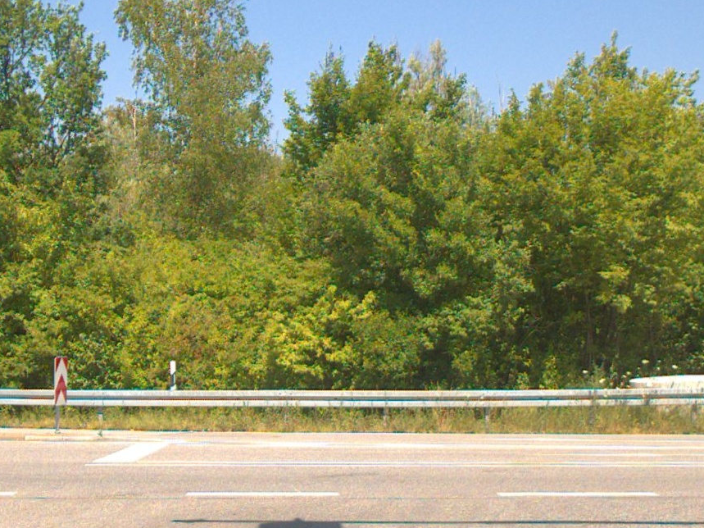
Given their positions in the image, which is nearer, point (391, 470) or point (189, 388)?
point (391, 470)

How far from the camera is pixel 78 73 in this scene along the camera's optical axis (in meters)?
34.7

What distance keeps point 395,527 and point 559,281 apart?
70.1ft

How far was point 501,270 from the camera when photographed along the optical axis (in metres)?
26.8

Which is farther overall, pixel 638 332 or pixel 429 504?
pixel 638 332

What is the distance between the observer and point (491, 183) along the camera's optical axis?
94.3 ft

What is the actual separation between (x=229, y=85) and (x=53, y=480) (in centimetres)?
2617

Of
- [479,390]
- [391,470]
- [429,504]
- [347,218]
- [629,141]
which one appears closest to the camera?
[429,504]

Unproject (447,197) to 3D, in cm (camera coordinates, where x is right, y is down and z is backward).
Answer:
(206, -138, -2888)

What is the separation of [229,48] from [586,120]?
13.5 metres

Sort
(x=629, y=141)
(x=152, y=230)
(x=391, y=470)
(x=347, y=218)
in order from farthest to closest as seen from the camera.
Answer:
(x=152, y=230) > (x=629, y=141) > (x=347, y=218) > (x=391, y=470)

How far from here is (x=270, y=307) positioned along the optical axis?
28.3 metres

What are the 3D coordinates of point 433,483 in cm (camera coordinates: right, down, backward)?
(81, 208, -1319)

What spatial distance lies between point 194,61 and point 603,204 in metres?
16.4

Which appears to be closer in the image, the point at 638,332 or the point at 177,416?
the point at 177,416

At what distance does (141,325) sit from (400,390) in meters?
6.60

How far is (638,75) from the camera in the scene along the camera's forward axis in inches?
1274

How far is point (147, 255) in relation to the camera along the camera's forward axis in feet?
111

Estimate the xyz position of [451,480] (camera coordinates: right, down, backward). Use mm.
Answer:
(1031, 2124, -13687)

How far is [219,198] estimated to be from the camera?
40.0 meters

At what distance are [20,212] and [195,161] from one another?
8566 millimetres

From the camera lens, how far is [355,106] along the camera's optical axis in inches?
1295

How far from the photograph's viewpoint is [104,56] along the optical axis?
35.0 metres
